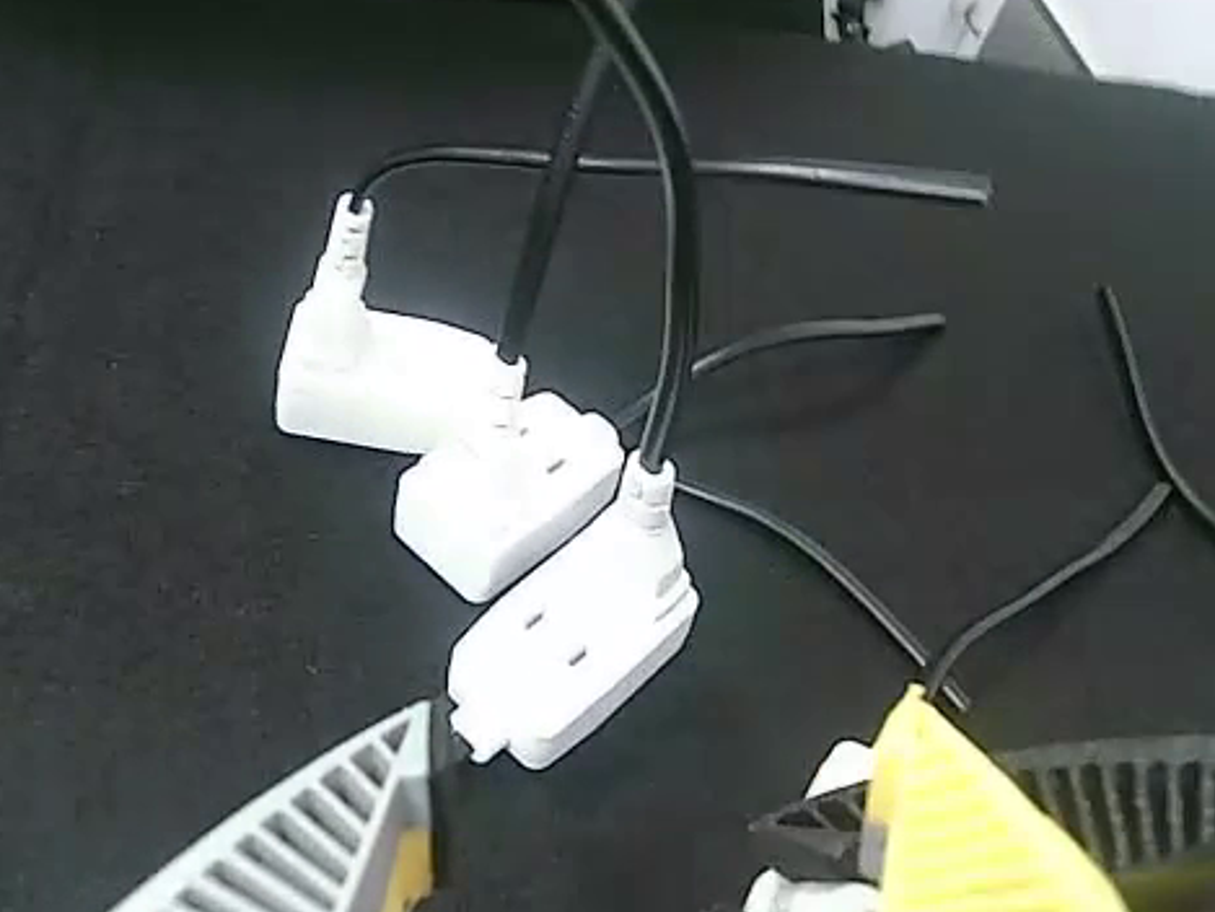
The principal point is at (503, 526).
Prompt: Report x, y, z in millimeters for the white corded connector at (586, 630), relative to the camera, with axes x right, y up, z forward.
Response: (16, -20, 231)

